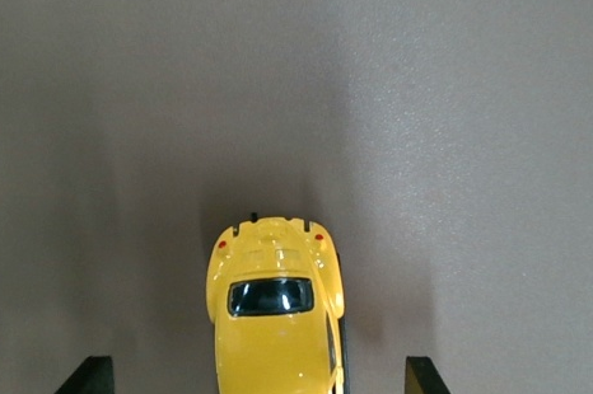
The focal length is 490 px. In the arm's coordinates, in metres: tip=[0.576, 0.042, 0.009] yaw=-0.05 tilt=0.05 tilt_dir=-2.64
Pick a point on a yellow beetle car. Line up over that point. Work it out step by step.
Yellow beetle car: pixel (281, 359)
Spot straight below the gripper: (260, 365)
Gap right in the picture ≈ 0.008 m
Gap up in the picture ≈ 0.008 m
Picture right, in the arm's axes = (cos(yaw), sin(yaw)) = (cos(-0.05), sin(-0.05)) = (0.999, -0.050)
Picture up, in the arm's axes = (-sin(yaw), cos(yaw)) = (0.050, 0.999)
Move = gap right · picture right + gap up · picture up = 0.008 · (0.999, -0.050) + 0.008 · (0.050, 0.999) = (0.008, 0.008) m
New position = tip + move = (0.576, 0.042) + (0.008, 0.008) = (0.584, 0.050) m
Length of the move = √(0.008² + 0.008²) = 0.011 m
Already lined up (within 0.02 m)? 0.011 < 0.02, so yes
